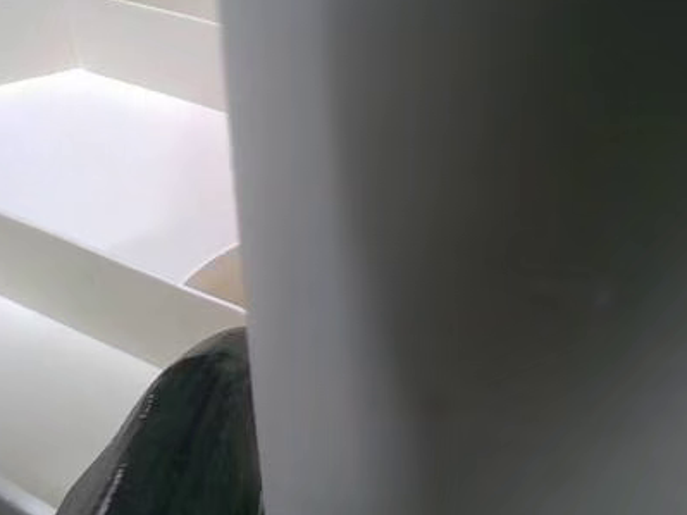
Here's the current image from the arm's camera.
depth at the surface at (412, 55):
4.6 centimetres.
estimated depth of the surface at (210, 496):
6.1 centimetres.
the surface at (365, 262) z distance from camera:
5.3 centimetres.
the surface at (198, 367) camera depth:
7.2 centimetres.
camera depth of the surface at (560, 207):
4.8 centimetres.
the surface at (229, 397) depth estimate:
6.7 centimetres.
